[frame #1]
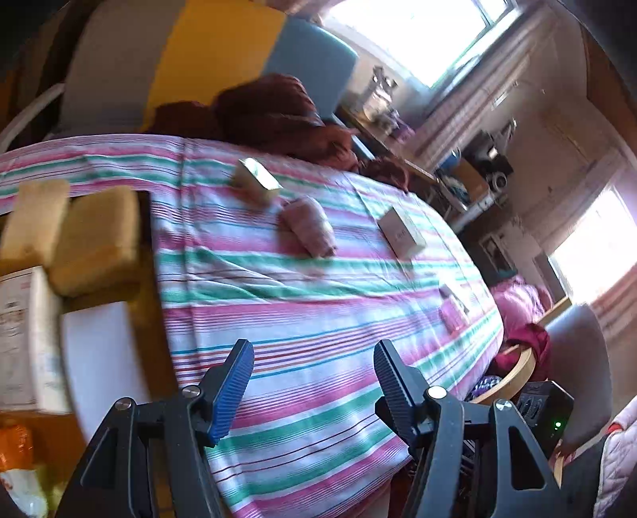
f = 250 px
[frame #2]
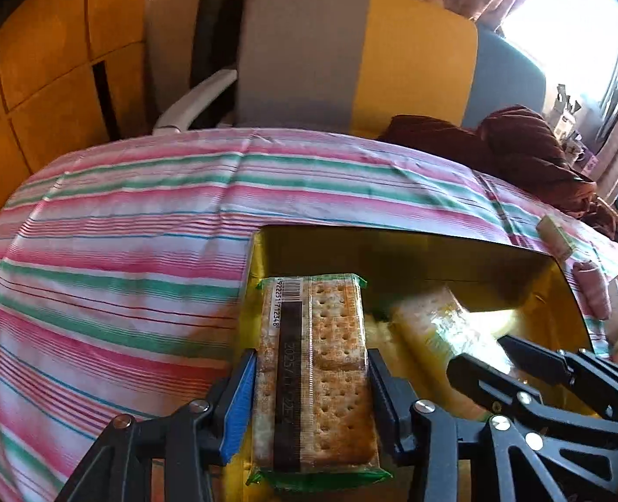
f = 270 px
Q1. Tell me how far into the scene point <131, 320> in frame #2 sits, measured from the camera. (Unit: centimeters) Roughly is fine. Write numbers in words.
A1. sixteen centimetres

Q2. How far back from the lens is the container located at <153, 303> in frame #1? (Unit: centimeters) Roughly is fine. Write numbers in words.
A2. sixteen centimetres

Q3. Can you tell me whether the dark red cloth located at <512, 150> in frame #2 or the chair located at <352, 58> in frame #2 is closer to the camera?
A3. the dark red cloth

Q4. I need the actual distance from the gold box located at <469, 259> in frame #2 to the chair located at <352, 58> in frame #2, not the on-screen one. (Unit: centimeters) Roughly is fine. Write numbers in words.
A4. seventy-five centimetres

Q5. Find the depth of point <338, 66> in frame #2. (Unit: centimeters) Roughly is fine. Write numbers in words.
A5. sixty-six centimetres

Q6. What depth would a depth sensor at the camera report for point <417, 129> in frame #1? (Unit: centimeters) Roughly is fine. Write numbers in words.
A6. one hundred thirty-three centimetres

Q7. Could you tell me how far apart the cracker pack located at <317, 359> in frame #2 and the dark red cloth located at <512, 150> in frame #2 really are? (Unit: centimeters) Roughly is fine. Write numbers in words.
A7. fifty-one centimetres

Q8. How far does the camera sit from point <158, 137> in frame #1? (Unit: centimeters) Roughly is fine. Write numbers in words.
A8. twenty-nine centimetres

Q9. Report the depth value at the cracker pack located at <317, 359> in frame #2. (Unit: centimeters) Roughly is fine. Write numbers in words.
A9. ten centimetres

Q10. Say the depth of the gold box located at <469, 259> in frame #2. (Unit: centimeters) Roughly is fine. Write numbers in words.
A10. eighteen centimetres

